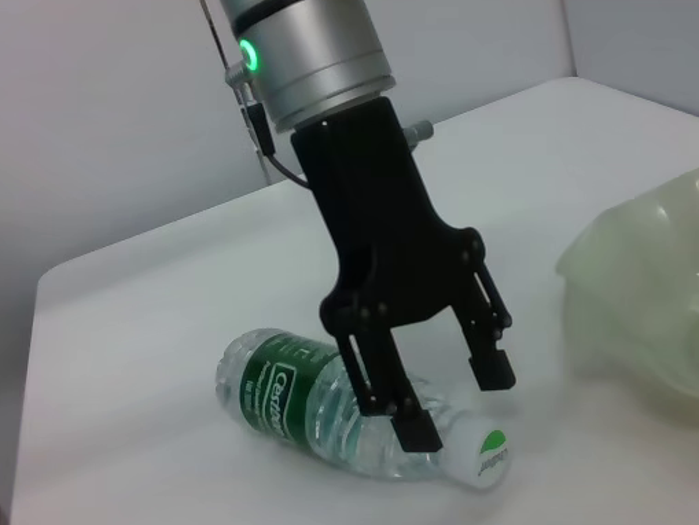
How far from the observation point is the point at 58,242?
85.1cm

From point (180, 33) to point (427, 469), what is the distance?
54.9cm

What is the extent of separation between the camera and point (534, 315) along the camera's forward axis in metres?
0.528

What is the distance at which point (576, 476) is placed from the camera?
39.9cm

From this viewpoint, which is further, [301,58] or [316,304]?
[316,304]

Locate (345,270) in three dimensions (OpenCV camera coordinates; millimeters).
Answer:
(-2, 3, 356)

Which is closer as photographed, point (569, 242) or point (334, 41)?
point (334, 41)

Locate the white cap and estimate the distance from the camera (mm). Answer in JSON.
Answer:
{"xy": [484, 452], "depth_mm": 379}

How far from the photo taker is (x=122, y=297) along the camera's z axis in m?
0.725

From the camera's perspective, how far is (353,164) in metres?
0.343

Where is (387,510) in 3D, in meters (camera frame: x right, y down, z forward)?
(0.019, 0.124, 0.414)

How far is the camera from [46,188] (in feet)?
2.712

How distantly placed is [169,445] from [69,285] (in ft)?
1.040

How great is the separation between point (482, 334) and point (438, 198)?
13.53 inches

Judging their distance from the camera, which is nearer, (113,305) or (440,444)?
(440,444)

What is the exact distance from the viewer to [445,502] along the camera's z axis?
408 millimetres

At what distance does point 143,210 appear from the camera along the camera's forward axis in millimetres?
865

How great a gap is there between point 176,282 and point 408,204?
0.411m
